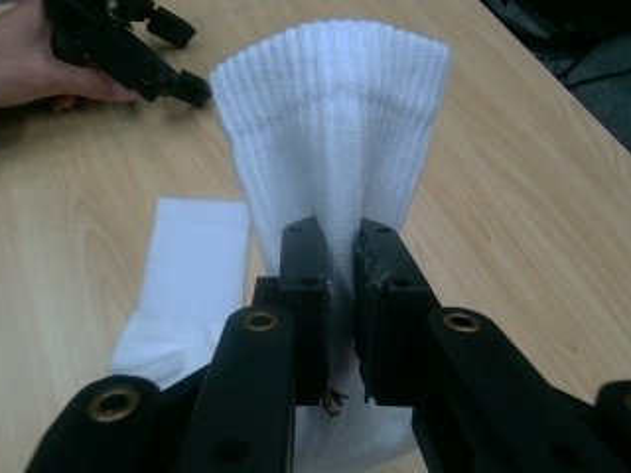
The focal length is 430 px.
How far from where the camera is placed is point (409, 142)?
0.442 feet

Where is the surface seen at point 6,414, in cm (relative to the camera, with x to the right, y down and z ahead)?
(-18.5, 10.7, 24.6)

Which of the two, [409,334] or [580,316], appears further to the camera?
[580,316]

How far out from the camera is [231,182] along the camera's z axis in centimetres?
34.6

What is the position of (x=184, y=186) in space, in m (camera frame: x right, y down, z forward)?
(-0.105, -0.040, 0.337)

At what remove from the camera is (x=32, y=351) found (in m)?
0.264

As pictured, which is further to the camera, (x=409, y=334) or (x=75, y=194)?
(x=75, y=194)

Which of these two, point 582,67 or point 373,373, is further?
point 582,67

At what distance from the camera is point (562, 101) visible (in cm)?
45.1

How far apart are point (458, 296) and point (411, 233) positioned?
60mm

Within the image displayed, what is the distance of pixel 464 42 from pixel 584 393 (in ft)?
1.189

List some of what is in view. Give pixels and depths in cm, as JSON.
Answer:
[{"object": "flat sock", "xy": [186, 286], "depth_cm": 29.7}]

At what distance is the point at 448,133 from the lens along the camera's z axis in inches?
16.02

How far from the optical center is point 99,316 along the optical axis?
0.281 m

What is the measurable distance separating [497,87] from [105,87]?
0.373 metres

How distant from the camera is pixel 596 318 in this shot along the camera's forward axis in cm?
33.9

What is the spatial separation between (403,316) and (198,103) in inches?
13.11

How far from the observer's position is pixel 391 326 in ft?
0.257
